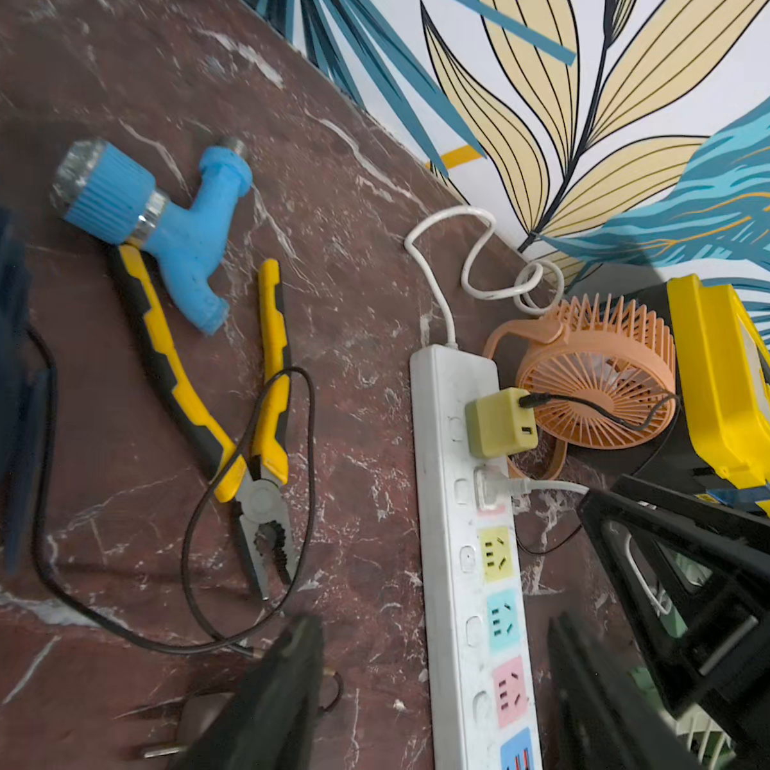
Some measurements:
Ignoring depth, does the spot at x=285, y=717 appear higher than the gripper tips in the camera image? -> No.
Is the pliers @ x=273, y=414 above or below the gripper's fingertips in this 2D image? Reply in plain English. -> In the 2D image, the pliers @ x=273, y=414 is above the gripper's fingertips.
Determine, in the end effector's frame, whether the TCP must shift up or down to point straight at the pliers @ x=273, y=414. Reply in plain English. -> To aim directly at the pliers @ x=273, y=414, the end effector must shift, in its own frame, down.
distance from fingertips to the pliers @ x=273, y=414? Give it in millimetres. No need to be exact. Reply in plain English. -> The gap from the gripper tips to the pliers @ x=273, y=414 is around 170 millimetres.
